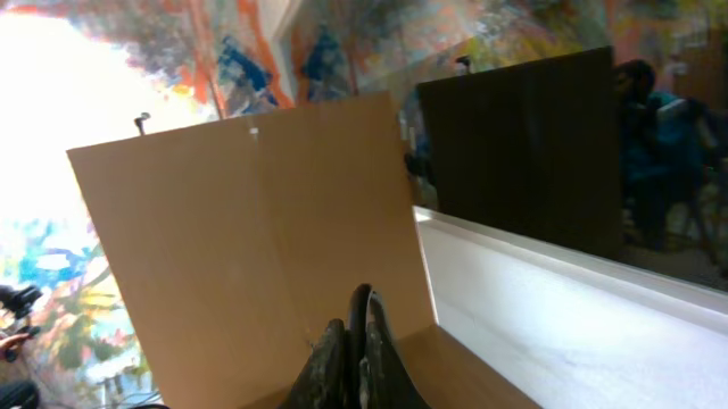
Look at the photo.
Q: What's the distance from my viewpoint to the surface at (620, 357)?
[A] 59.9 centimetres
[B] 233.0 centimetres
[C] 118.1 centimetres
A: [A]
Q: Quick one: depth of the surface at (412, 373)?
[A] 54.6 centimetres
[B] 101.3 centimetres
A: [B]
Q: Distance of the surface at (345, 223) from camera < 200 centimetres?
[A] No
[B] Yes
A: [B]
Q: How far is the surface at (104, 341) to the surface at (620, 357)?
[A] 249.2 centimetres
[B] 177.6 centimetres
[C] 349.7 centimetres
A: [A]
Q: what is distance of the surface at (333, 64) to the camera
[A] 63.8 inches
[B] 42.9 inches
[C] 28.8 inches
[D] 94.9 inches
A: [D]
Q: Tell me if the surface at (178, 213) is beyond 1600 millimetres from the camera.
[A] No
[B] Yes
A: [A]
